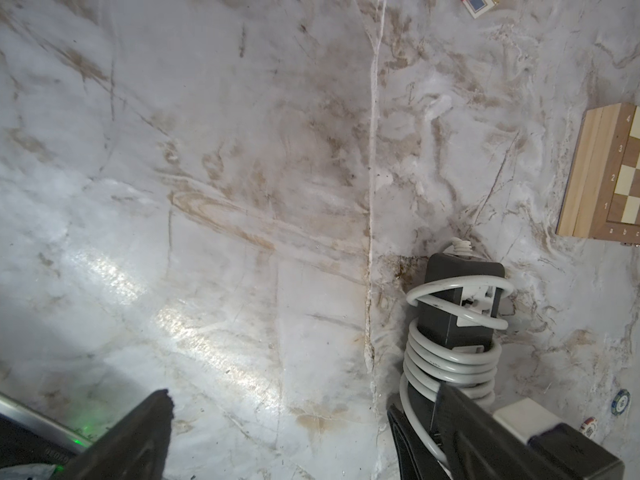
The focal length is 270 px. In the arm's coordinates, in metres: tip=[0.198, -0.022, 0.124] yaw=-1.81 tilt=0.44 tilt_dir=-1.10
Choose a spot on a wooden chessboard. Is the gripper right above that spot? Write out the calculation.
Wooden chessboard: at (607, 205)
Where the gripper would land: (252, 290)
Offset right in the picture ≈ 0.353 m
Offset up in the picture ≈ 0.055 m
Picture right, in the arm's axes = (cos(yaw), sin(yaw)) = (cos(-1.81), sin(-1.81)) = (-0.237, -0.972)
Picture up, in the arm's axes = (-sin(yaw), cos(yaw)) = (0.972, -0.237)
Move = offset right × picture right + offset up × picture up = 0.353 × (-0.237, -0.972) + 0.055 × (0.972, -0.237) = (-0.030, -0.356) m
New position = tip + move = (0.198, -0.022) + (-0.030, -0.356) = (0.168, -0.378) m
Length of the move = √((-0.030)² + (-0.356)²) = 0.357 m
Lined up (within 0.02 m)? 0.357 ≥ 0.02, so no
